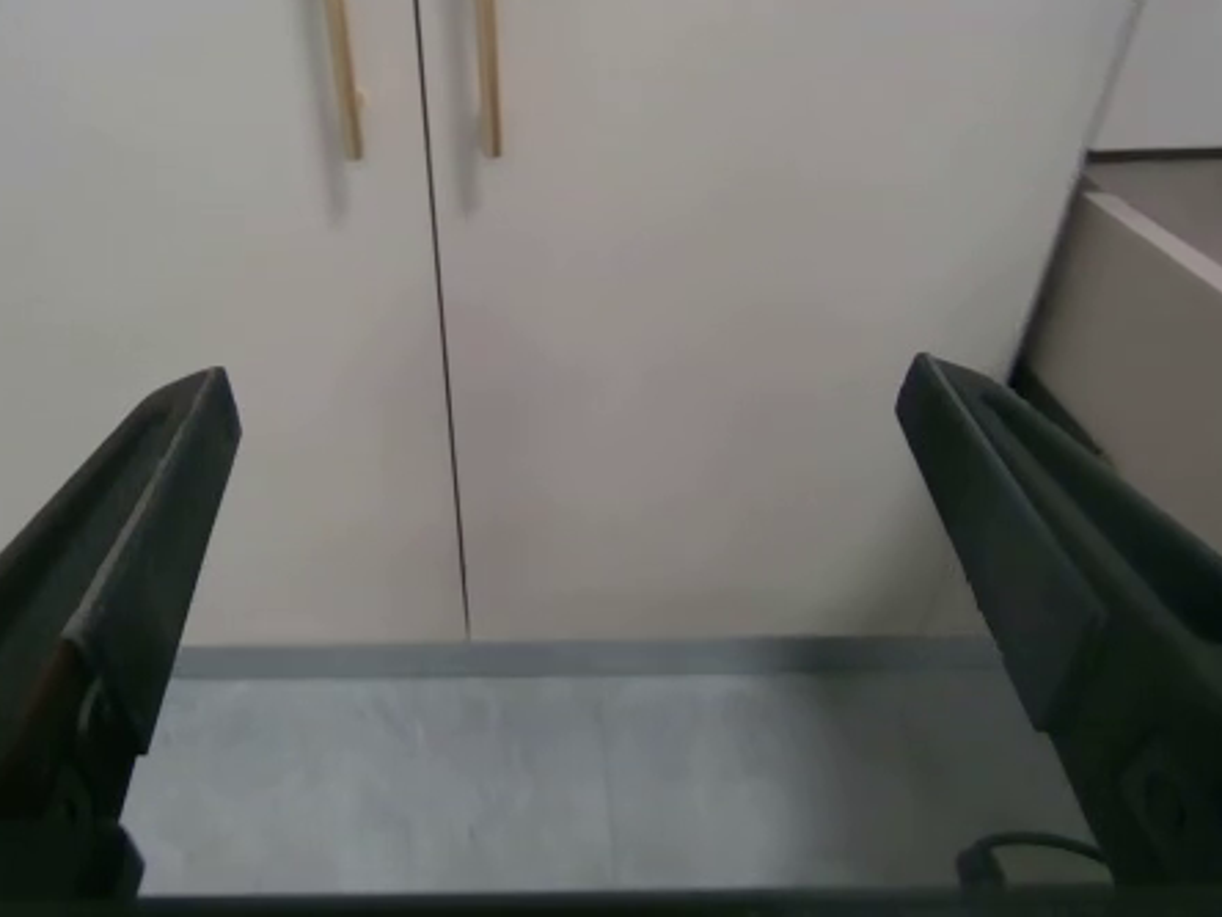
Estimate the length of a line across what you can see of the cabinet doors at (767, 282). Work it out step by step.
Physical size ≈ 41.5 cm
Edges: (444, 282), (1038, 282)
Apparent size = 1038 - 444 = 594 px
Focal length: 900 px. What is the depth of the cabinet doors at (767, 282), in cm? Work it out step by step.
Depth = focal length * physical size / apparent size = 900 * 41.5 / 594 = 62.9 cm
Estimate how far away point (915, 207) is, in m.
0.586
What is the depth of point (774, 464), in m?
0.716
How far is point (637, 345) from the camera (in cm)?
64.7
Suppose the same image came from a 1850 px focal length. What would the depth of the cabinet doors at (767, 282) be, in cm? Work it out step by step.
Depth = focal length * physical size / apparent size = 1850 * 41.5 / 594 = 129.3 cm
